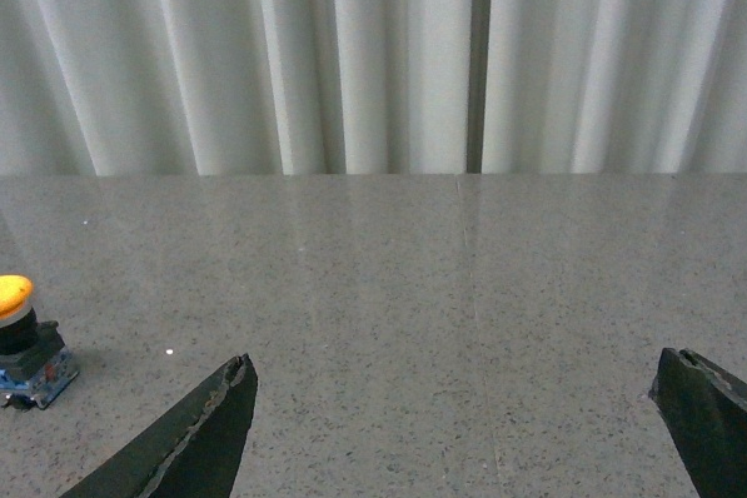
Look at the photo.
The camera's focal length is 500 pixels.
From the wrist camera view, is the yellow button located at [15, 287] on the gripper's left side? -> yes
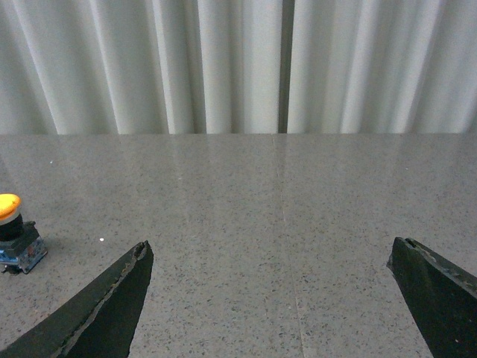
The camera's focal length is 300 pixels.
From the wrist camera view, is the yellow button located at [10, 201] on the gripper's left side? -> yes
